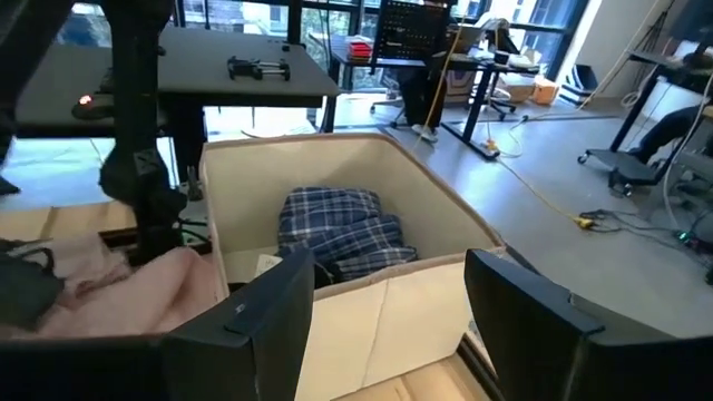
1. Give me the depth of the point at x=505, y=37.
310.8 centimetres
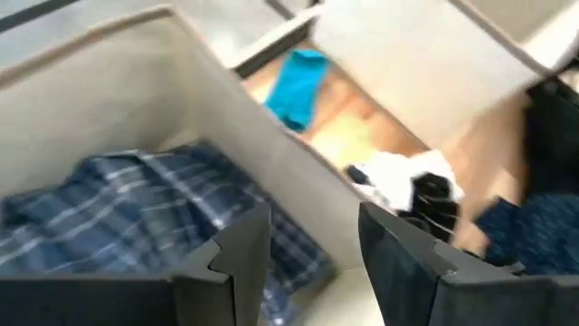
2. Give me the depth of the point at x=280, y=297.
27.2 centimetres
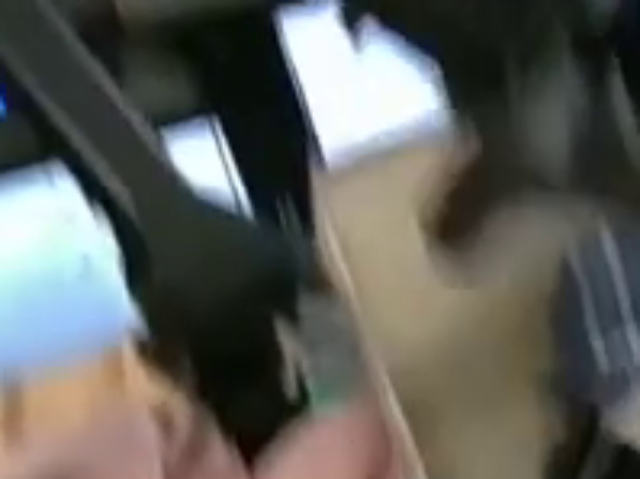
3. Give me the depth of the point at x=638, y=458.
46.7 centimetres
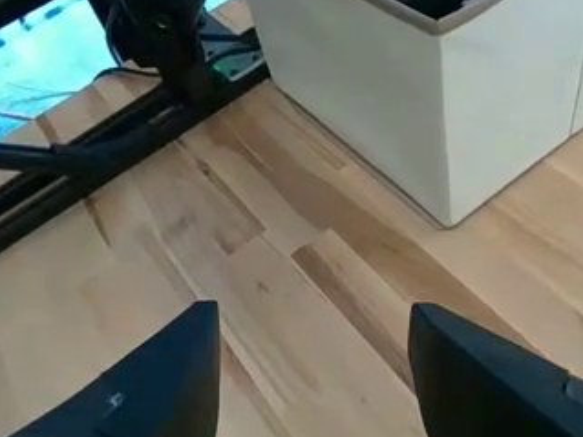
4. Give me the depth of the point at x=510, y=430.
7.3 centimetres
